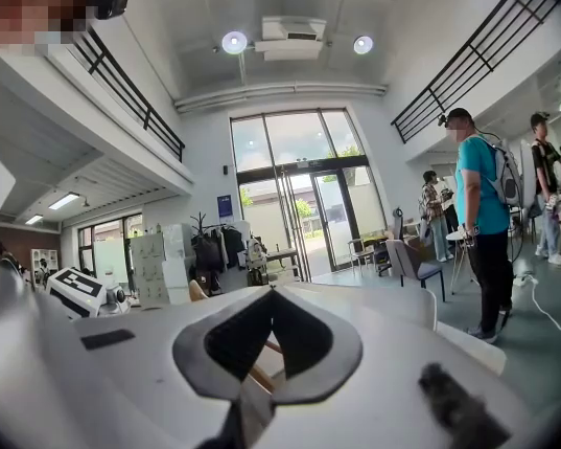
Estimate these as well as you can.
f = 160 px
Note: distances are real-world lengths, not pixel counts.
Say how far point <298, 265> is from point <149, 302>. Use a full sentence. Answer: Point <149, 302> lies at a distance from point <298, 265> of about 3.32 m.
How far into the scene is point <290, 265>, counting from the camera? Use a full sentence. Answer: Point <290, 265> appears at a camera distance of 3.59 m.
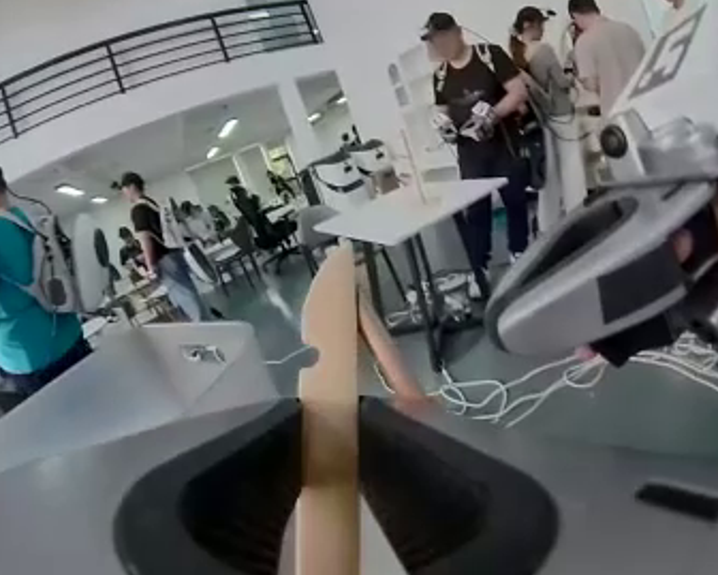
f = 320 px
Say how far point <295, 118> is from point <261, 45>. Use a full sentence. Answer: Point <261, 45> lies at a distance from point <295, 118> of about 1.33 m.
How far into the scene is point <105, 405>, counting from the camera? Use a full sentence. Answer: Point <105, 405> appears at a camera distance of 0.34 m.
